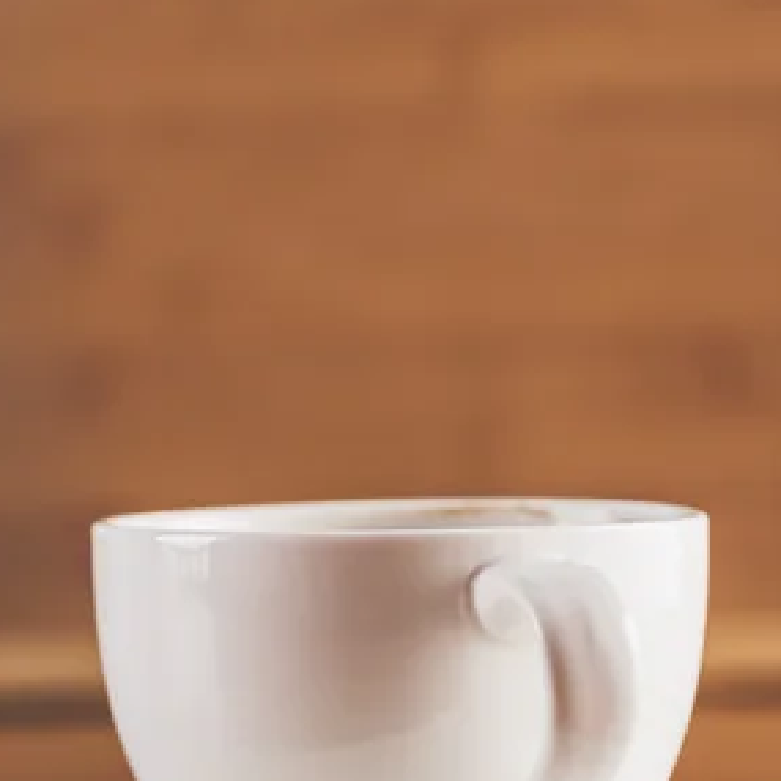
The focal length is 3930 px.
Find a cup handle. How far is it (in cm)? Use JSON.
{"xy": [576, 716], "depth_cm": 56.0}
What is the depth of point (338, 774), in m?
0.578
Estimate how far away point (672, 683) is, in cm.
59.3
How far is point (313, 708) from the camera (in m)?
0.577
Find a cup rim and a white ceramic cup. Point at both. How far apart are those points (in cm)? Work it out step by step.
Cup rim: at (324, 508), depth ~ 66.2 cm
White ceramic cup: at (401, 686), depth ~ 57.3 cm
Difference across the image ~ 2.8 cm
Depth difference = 66.2 - 57.3 = 8.9 cm
Total distance = sqrt(difference across the image**2 + depth difference**2) = sqrt(2.8**2 + 8.9**2) = 9.3 cm
